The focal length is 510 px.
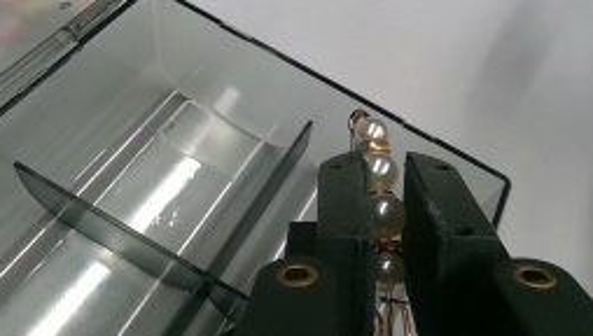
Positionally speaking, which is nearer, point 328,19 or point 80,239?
point 80,239

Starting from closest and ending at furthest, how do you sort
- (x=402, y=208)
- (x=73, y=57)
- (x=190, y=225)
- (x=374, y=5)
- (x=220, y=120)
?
(x=402, y=208) → (x=73, y=57) → (x=190, y=225) → (x=220, y=120) → (x=374, y=5)

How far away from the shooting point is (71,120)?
0.511 feet

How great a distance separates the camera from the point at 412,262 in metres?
0.087

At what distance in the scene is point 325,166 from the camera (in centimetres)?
9.9

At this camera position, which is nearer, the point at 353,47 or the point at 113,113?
the point at 113,113

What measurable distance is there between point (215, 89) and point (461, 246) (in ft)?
0.400

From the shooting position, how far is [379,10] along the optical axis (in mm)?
234

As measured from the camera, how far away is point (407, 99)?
0.688 ft

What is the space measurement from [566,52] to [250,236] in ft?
0.608

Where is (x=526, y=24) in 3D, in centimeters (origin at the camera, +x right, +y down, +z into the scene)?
(11.7, -7.3, 24.7)

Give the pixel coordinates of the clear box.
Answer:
(80,269)

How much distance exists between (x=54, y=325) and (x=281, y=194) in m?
0.076

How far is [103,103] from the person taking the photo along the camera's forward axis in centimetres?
16.8

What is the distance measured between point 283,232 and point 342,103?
0.158 feet

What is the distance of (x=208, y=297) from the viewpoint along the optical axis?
14.8 centimetres

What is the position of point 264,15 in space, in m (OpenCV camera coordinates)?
(-0.013, -0.066, 0.220)

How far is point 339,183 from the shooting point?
0.092 metres
